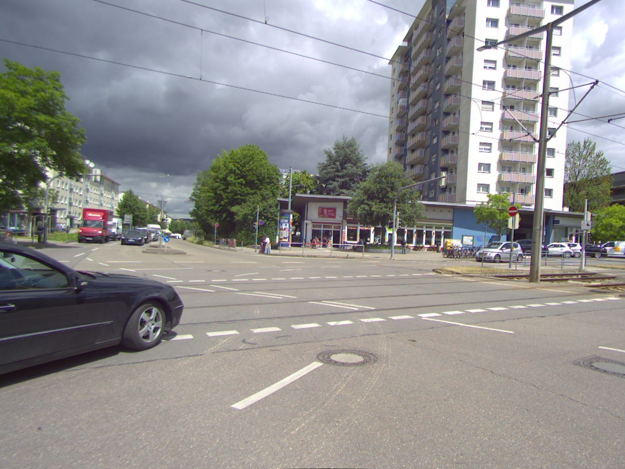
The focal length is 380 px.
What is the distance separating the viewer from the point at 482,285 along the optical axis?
12.3 m

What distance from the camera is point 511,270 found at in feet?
61.8

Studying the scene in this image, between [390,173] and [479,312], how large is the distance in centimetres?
3255

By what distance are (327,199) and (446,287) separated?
38482mm

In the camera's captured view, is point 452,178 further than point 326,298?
Yes

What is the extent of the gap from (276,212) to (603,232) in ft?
131

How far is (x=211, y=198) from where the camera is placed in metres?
55.2

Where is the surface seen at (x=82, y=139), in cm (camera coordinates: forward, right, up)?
(2536, -1473, 582)

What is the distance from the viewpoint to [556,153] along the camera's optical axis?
53.4 metres

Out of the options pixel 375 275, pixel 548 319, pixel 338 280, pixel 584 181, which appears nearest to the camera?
pixel 548 319

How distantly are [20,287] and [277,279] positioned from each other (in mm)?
9087

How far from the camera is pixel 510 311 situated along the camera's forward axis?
7.96m

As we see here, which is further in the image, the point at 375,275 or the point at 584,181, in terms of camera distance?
the point at 584,181

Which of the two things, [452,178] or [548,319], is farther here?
[452,178]

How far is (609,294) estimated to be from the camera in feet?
35.7

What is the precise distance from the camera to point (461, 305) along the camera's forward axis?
8.63 metres

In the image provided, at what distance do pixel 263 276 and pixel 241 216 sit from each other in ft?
129

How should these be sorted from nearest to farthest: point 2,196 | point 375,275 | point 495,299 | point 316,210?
point 495,299
point 375,275
point 2,196
point 316,210

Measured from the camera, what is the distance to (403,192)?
38569 mm

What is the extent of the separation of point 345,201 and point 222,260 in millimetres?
30602

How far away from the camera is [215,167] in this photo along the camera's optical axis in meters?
62.4

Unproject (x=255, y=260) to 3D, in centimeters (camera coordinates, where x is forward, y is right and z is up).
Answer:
(2095, -308, -135)

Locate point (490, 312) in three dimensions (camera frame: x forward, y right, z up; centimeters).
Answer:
(783, 369, -156)
